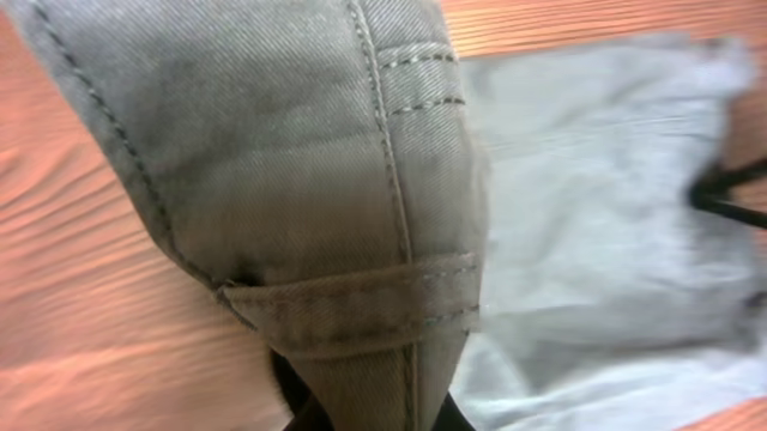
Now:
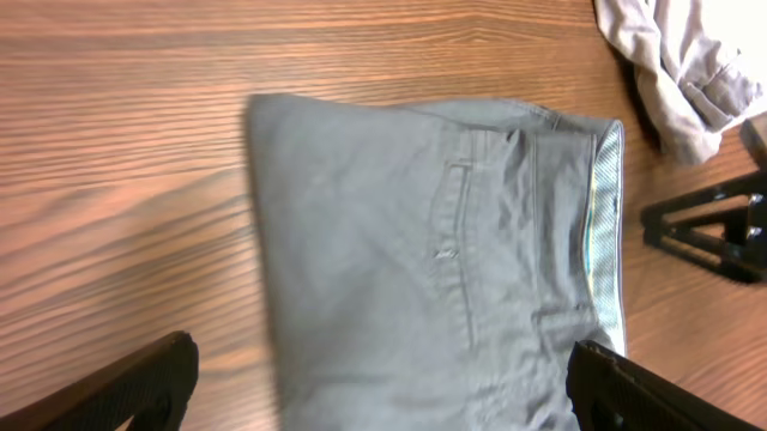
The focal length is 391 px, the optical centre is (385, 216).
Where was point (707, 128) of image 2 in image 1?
out of view
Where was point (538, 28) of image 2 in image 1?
out of view
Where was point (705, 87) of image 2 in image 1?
out of view
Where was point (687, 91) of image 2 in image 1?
out of view
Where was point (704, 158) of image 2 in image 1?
out of view
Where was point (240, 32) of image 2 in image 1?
out of view
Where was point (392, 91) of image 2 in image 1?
[533, 19]
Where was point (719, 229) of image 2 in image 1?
out of view
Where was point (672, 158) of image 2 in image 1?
out of view
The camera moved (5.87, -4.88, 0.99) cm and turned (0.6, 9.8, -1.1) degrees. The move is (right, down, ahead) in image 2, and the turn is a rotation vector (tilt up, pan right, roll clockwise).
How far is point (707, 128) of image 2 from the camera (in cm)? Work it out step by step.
Same point in image 1: out of view, so can't triangulate
Depth by eye ~ 38.1 cm
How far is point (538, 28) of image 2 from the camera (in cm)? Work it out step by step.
Same point in image 1: out of view, so can't triangulate
Depth by eye ~ 35.8 cm
